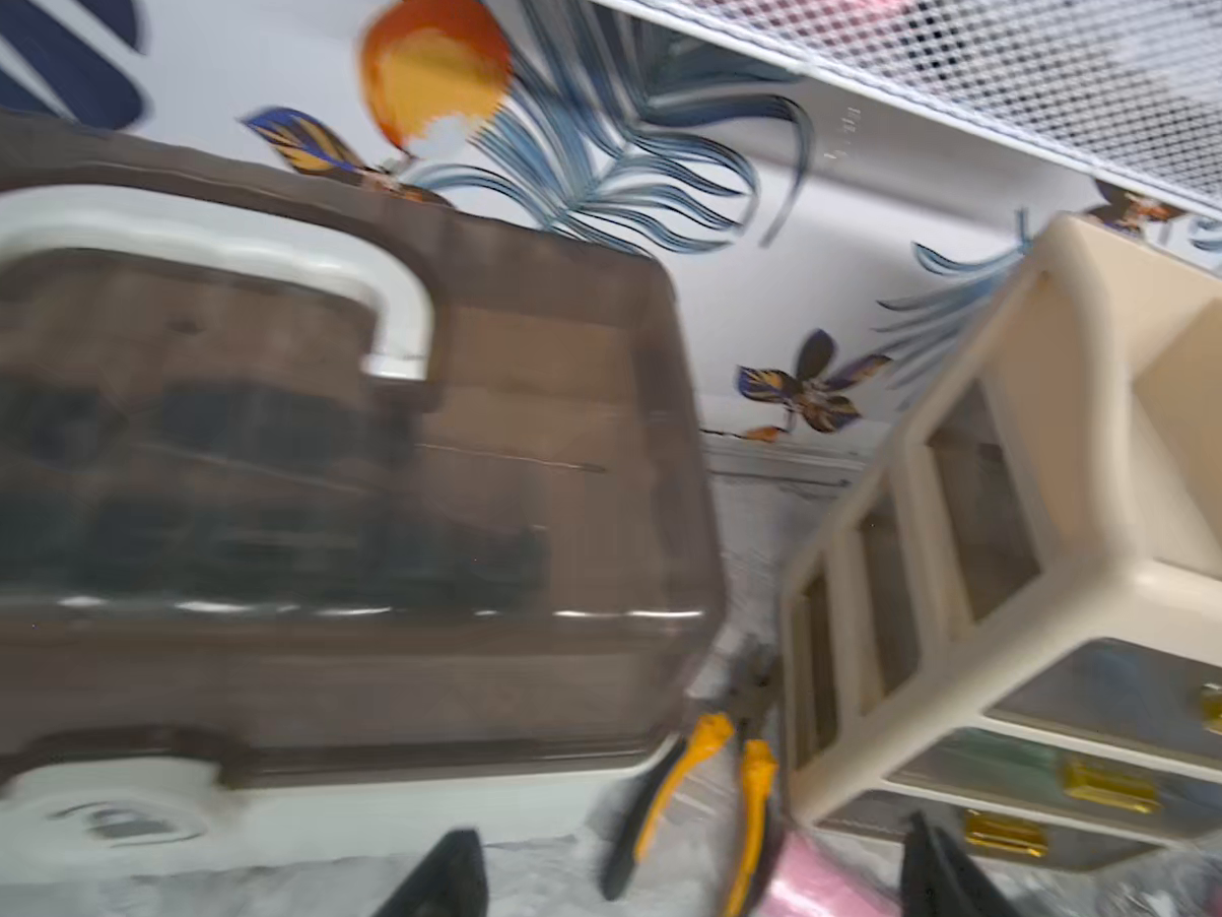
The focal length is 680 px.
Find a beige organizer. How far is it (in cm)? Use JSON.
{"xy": [1151, 602], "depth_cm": 21.5}
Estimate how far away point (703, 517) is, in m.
0.223
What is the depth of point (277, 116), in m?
0.363
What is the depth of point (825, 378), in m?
0.553
